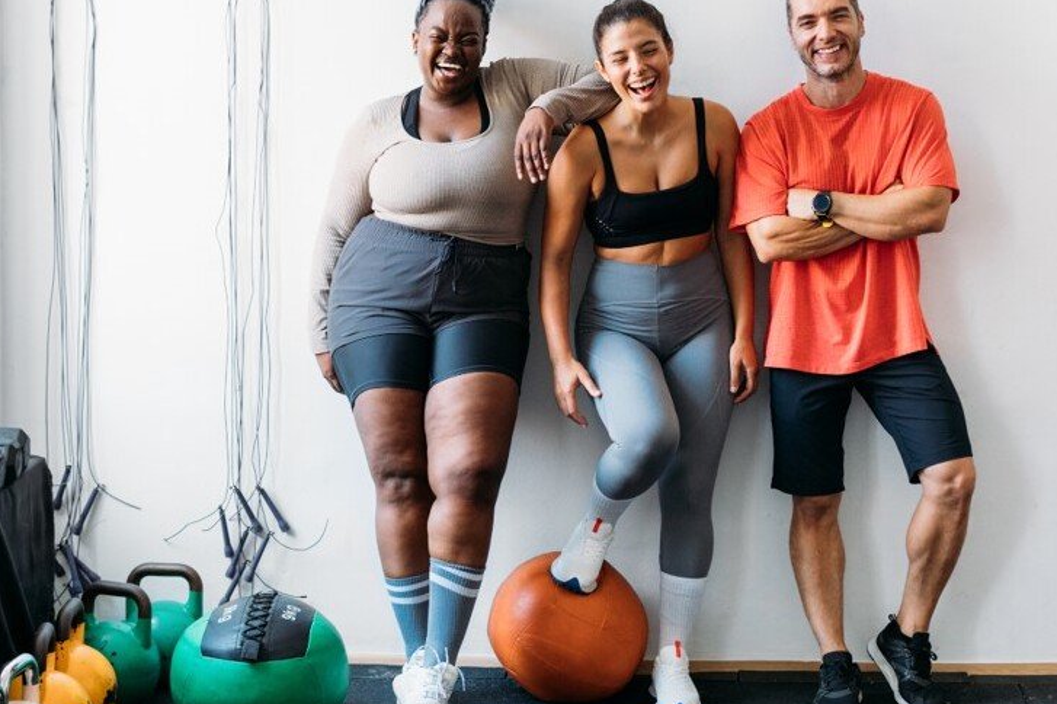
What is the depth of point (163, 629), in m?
3.389
